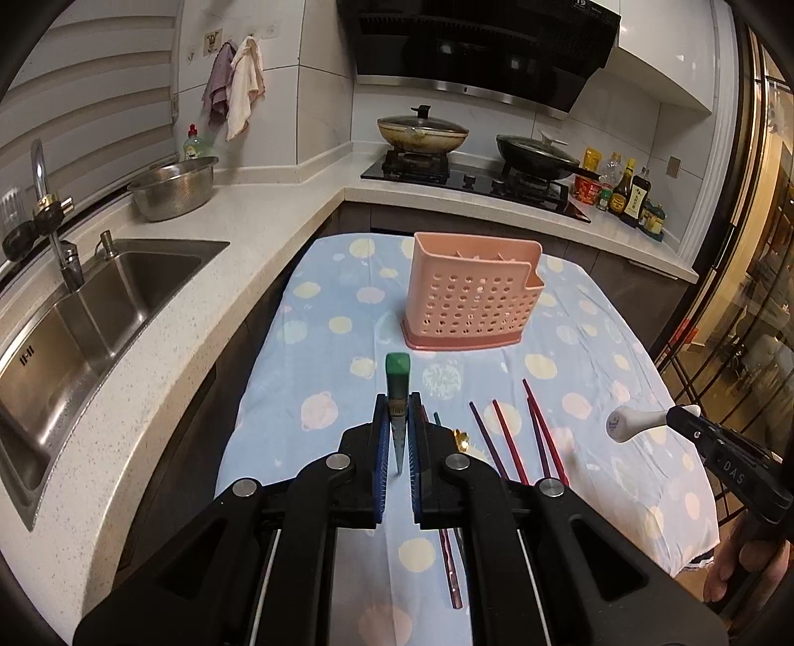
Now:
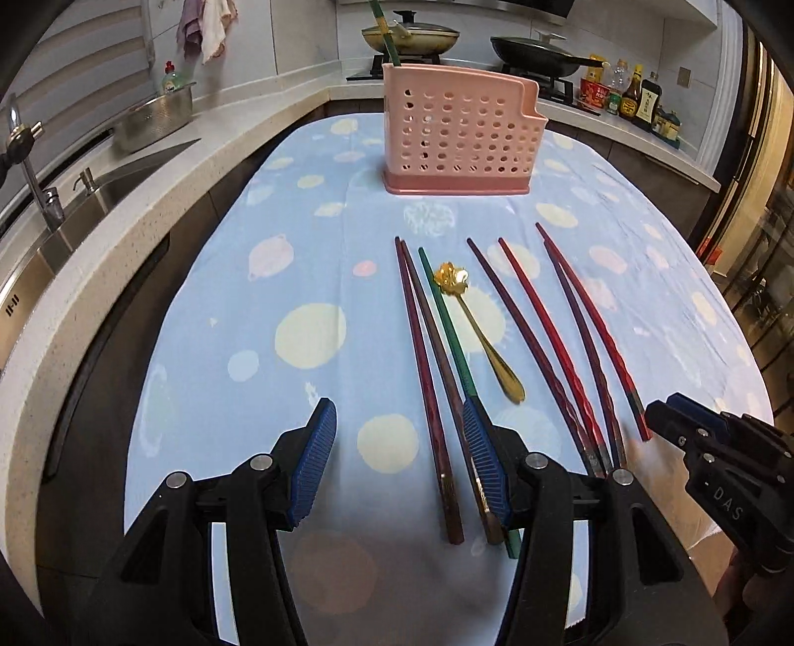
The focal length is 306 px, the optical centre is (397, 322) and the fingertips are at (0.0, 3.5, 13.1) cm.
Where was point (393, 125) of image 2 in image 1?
[419, 298]
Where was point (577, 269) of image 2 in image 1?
[549, 421]
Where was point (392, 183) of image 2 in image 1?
[411, 339]
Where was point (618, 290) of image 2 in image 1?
[580, 434]
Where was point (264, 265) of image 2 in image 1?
[314, 418]
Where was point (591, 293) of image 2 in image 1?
[557, 441]
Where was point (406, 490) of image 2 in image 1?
[427, 582]
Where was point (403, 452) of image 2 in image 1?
[426, 560]
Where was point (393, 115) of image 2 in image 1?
[421, 290]
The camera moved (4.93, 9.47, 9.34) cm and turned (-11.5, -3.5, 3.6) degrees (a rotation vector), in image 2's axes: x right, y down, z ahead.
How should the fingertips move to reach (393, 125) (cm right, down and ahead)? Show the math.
In image 1: (419, 298)
Lens distortion: too large to triangulate
Estimated depth: about 26.4 cm
Right of the camera: about -0.4 cm
Down from the camera: about -19.9 cm
From the fingertips = (right, down, depth) - fingertips = (-0.4, -19.9, 26.4) - (0.0, 3.5, 13.1) = (-0.4, -23.4, 13.3) cm
Is that point where the fingertips would close? no
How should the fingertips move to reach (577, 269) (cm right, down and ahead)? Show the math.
In image 1: (549, 421)
Lens distortion: too large to triangulate
Estimated depth: about 25.3 cm
Right of the camera: about 17.2 cm
Down from the camera: about -5.0 cm
From the fingertips = (right, down, depth) - fingertips = (17.2, -5.0, 25.3) - (0.0, 3.5, 13.1) = (17.2, -8.5, 12.2) cm
Is that point where the fingertips would close? no
